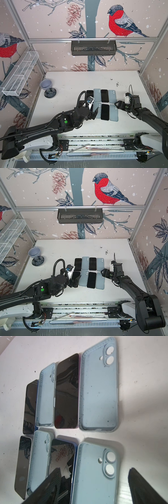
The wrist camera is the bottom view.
Q: How far does the bare phone at pixel (63,452) sit to either side of the jaws in cm?
A: left 6.2
Q: Along the direction of approach, how far does the bare phone at pixel (63,452) lie ahead of the tips in cm?
A: 8.0
